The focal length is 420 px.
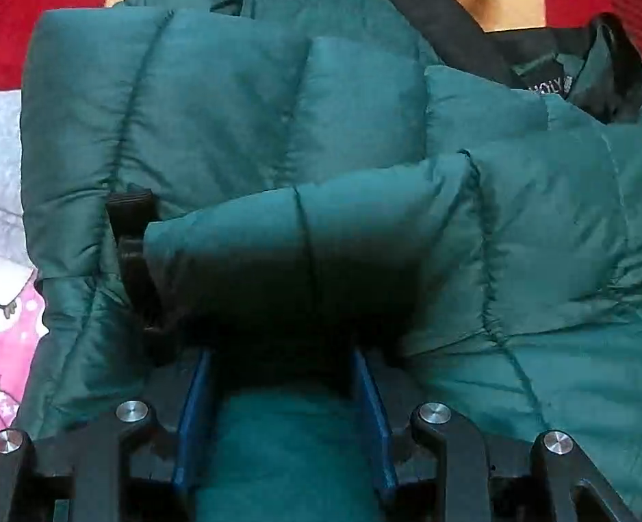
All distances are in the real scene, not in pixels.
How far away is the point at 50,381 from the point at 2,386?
0.158 feet

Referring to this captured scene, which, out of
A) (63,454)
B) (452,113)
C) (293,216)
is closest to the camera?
(63,454)

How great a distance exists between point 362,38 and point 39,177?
0.459 feet

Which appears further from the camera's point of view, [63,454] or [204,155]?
[204,155]

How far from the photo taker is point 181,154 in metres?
0.11

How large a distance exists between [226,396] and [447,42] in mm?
178

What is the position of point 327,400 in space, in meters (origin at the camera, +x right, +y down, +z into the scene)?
(0.002, 0.036, 0.106)

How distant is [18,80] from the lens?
0.18m

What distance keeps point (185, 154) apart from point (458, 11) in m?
0.16

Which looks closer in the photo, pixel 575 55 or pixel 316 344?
pixel 316 344

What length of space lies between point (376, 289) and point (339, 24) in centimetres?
12.7

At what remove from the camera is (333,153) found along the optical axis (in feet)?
0.40

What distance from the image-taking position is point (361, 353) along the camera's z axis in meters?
0.10

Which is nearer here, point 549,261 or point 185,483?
point 185,483

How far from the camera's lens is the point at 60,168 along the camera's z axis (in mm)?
102

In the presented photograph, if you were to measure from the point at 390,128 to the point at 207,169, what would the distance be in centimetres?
5.8

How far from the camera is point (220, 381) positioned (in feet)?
0.35

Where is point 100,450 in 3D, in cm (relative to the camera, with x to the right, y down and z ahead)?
(-3.7, 3.4, 6.1)

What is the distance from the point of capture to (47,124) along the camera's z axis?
0.10m

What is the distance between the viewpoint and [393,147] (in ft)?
0.41

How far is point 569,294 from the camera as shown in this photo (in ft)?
0.38

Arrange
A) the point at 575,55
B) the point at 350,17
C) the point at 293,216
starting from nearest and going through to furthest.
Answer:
1. the point at 293,216
2. the point at 350,17
3. the point at 575,55

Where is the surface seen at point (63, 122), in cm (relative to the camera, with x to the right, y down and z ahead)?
(-7.5, -4.0, 10.3)
